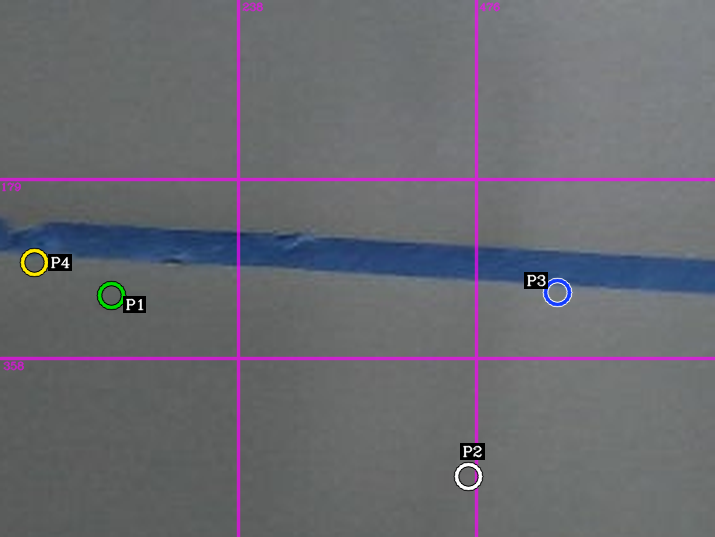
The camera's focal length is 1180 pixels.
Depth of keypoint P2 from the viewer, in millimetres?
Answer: 337 mm
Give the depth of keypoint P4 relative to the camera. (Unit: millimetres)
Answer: 345 mm
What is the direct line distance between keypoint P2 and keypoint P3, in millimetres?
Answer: 58 mm
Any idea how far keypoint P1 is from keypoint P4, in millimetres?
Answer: 24 mm
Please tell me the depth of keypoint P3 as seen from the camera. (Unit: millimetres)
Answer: 336 mm
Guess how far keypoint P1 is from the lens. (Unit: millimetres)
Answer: 344 mm
